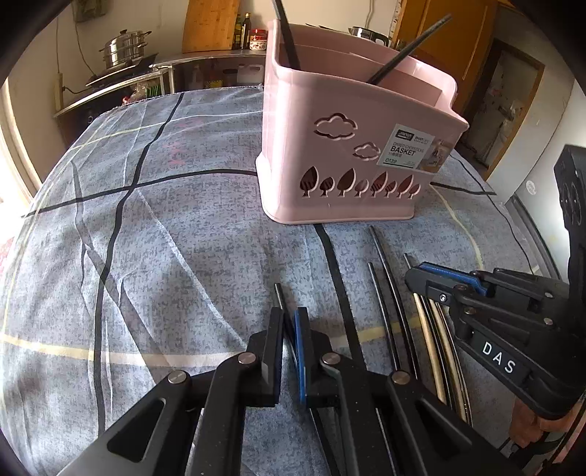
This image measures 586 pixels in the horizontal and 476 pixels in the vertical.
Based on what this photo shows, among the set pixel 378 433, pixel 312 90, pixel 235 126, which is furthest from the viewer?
pixel 235 126

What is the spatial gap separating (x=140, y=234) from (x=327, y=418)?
0.565ft

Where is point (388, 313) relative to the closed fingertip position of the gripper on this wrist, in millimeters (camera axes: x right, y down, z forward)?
(65, 3, 5)

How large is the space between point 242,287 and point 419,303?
0.122 meters

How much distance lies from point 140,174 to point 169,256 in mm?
114

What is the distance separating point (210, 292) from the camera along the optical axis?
127 millimetres

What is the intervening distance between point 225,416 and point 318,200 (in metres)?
0.145

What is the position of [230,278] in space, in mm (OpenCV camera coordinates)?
(-37, 14, 133)

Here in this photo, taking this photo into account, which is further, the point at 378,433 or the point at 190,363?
the point at 190,363

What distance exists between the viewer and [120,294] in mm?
115

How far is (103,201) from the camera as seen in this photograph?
0.502 ft

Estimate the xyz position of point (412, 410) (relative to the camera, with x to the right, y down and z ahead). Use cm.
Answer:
(3.7, 4.7, 4.9)

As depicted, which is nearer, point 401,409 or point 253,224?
point 401,409

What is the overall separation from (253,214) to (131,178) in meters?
0.138

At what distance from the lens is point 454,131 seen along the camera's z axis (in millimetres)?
111

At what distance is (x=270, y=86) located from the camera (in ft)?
0.377

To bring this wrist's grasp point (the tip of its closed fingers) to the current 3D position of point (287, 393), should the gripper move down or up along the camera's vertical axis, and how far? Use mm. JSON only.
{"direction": "down", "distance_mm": 37}

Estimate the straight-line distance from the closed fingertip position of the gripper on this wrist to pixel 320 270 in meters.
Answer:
0.036

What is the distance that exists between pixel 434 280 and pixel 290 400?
0.375 feet

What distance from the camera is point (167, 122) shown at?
0.245m

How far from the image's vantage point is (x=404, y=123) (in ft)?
0.353

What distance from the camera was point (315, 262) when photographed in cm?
14.9

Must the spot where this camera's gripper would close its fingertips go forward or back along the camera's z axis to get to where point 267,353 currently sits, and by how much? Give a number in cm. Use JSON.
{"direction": "back", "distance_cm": 4.8}

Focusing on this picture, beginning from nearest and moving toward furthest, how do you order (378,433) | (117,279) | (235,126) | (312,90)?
1. (378,433)
2. (312,90)
3. (117,279)
4. (235,126)

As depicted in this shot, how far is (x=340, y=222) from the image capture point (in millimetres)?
174

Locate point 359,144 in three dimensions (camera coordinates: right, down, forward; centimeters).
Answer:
(4.2, -6.8, 12.1)

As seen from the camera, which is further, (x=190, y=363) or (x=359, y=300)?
(x=359, y=300)
